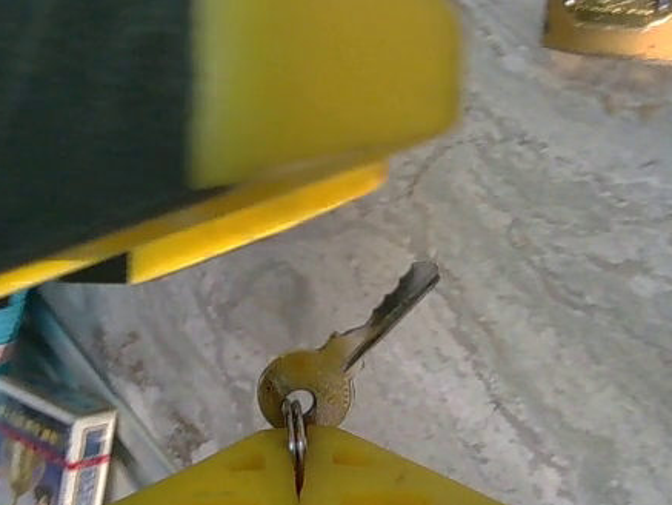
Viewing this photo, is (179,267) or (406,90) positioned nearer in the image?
(406,90)

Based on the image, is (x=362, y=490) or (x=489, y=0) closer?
(x=362, y=490)

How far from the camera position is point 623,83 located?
0.139 metres

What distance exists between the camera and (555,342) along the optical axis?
5.77 inches

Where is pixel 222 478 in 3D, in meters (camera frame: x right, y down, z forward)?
(-0.014, 0.028, 0.075)

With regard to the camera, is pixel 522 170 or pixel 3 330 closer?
pixel 522 170

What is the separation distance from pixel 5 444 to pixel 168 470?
0.252 feet

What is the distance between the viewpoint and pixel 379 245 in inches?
6.74

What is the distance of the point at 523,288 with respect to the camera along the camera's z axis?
0.494 ft

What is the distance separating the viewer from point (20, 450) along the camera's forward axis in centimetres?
23.1

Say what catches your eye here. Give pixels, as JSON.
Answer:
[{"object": "key", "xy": [352, 348]}]

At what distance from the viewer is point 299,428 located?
89 mm

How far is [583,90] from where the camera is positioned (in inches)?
5.65

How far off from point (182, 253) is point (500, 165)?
3.22 inches

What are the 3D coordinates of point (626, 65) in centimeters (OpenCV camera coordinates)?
(6.6, -4.2, 13.9)

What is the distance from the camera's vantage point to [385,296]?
0.170 metres

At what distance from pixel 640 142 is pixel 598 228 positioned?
21 millimetres

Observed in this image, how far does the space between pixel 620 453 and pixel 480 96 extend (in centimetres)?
9.1
